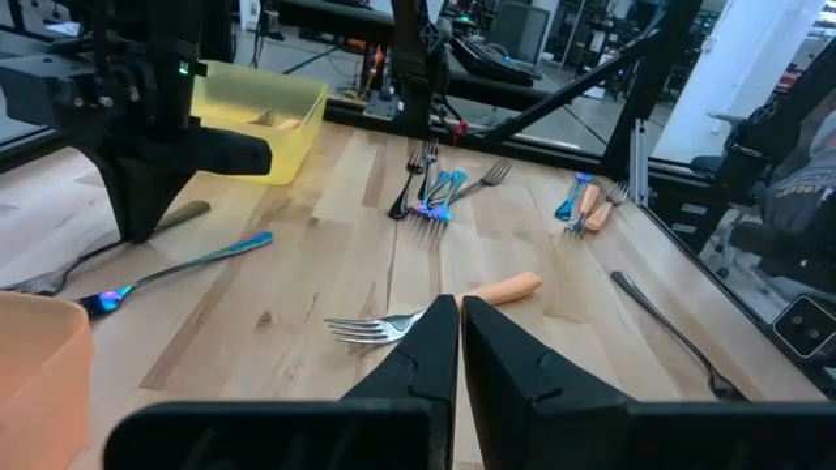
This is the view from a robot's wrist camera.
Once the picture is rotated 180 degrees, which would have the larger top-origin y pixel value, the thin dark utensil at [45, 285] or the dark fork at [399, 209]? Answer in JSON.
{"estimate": "the dark fork"}
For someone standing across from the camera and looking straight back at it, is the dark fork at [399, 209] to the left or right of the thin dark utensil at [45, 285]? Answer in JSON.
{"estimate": "left"}
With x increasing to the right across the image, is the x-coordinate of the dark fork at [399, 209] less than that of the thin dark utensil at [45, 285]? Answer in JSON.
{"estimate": "no"}
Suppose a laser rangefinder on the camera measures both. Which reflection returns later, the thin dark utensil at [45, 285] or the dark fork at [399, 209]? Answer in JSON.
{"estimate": "the dark fork"}
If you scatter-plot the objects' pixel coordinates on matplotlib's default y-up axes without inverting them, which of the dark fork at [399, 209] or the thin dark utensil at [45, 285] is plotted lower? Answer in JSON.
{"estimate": "the dark fork"}
